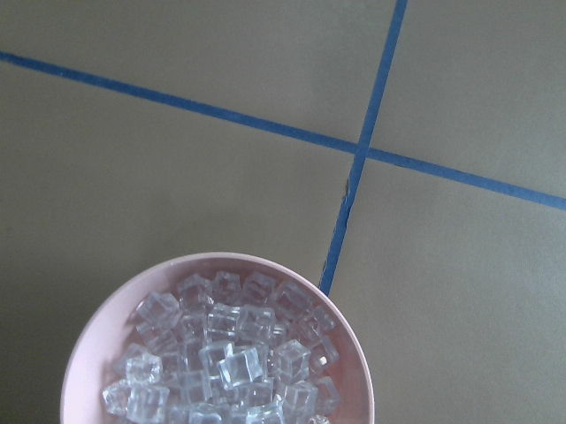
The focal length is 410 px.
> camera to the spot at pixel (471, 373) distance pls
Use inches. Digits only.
14.1
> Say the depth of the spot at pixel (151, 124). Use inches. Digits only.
15.0
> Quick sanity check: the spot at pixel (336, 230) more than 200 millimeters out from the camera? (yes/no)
yes
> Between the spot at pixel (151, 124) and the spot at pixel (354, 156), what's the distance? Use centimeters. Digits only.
19.1
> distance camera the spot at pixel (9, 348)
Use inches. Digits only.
14.4
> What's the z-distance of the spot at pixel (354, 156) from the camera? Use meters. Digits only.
0.376
